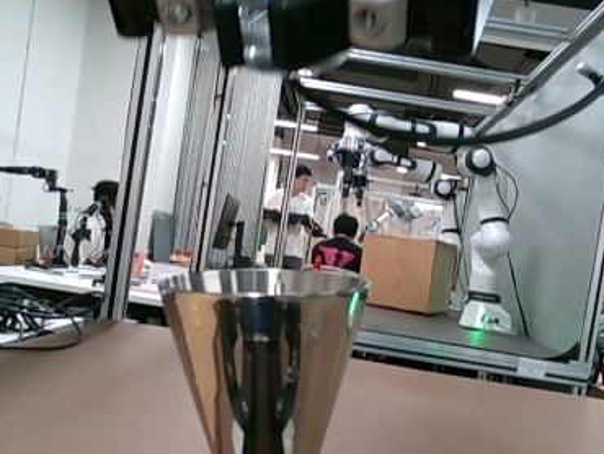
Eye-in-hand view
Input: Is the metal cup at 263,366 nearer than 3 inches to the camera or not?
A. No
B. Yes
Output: A.
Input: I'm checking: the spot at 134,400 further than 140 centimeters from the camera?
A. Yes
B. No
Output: B.
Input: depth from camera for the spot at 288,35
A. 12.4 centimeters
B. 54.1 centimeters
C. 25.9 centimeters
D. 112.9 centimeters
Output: C.
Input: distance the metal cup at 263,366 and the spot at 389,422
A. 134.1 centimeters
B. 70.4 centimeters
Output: B.
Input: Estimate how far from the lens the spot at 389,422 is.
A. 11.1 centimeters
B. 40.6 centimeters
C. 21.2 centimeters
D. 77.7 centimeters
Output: D.
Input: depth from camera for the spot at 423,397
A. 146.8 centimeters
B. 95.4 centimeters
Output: B.
